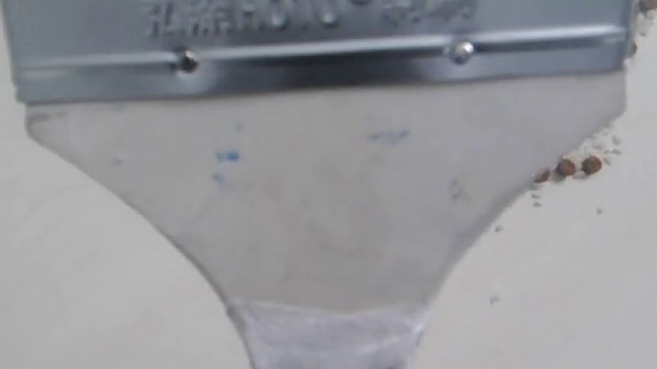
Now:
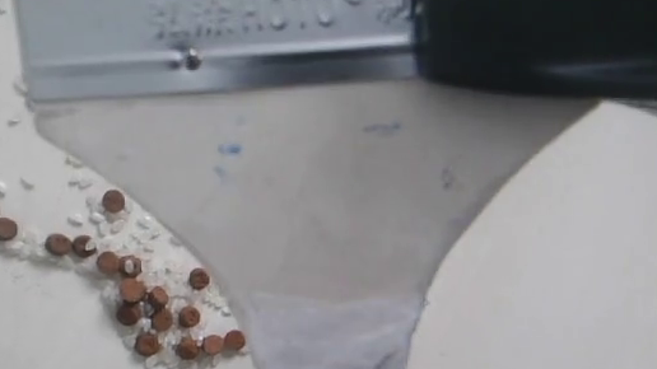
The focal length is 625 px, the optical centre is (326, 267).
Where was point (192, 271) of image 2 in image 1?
hidden
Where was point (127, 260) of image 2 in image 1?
hidden
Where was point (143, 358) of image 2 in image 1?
hidden
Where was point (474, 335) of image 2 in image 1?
[535, 348]
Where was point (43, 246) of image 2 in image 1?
hidden
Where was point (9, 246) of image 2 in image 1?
hidden
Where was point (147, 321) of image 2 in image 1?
hidden
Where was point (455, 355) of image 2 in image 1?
[509, 360]
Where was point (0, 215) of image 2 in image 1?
hidden
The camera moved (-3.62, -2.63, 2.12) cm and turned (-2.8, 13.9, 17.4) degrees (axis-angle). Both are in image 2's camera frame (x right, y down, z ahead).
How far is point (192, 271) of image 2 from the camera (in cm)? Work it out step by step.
In image 1: hidden, so can't triangulate
Depth by eye ≈ 22.5 cm
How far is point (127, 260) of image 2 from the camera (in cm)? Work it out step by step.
In image 1: hidden, so can't triangulate
Depth by eye ≈ 21.5 cm
